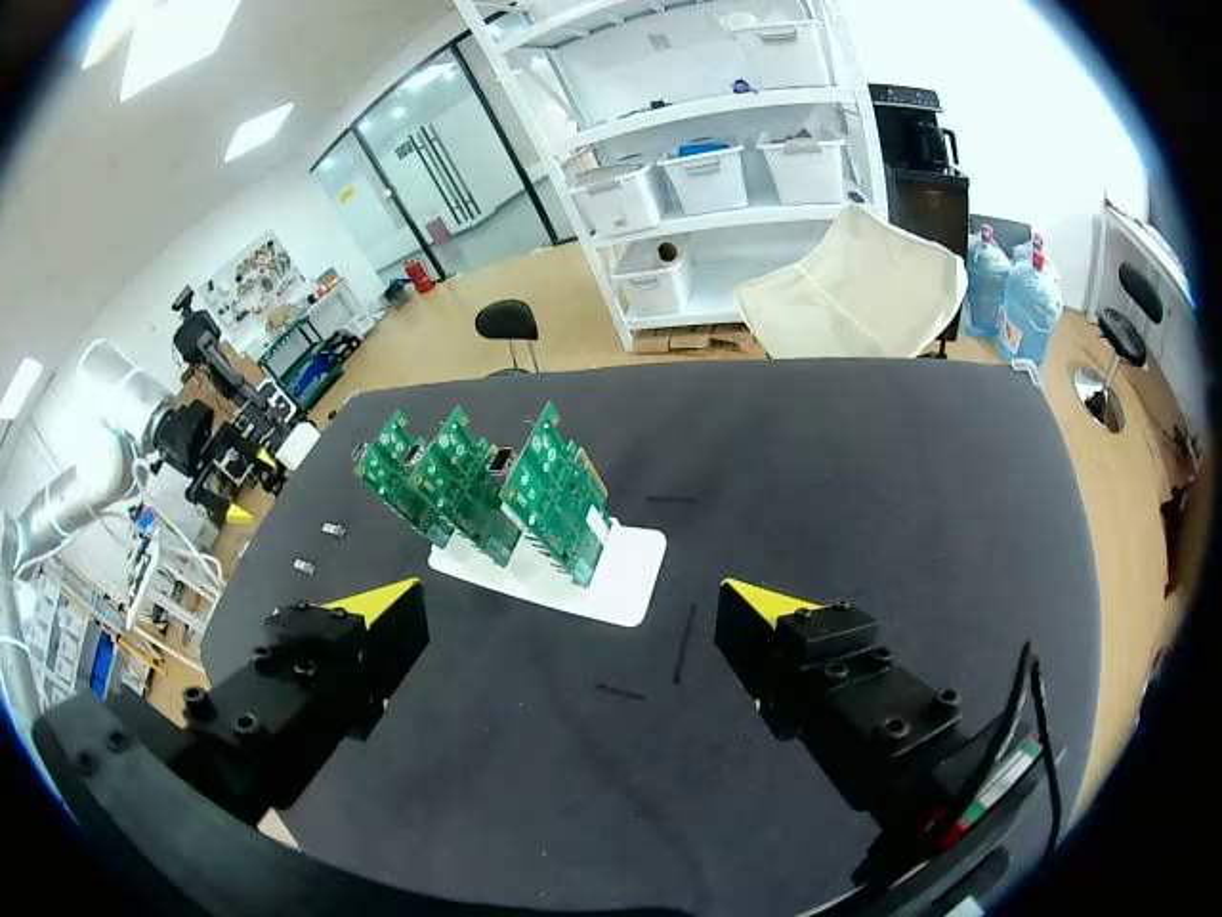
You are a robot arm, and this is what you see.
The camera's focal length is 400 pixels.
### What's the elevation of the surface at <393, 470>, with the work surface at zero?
4.7in

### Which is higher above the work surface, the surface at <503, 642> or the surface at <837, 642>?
The surface at <837, 642>

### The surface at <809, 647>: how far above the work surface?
7.5in

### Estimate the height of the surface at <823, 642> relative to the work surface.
7.4in

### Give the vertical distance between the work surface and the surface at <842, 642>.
7.3in

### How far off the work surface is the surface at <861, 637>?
7.2in

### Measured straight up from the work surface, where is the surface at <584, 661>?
0.0in

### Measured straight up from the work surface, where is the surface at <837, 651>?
7.3in

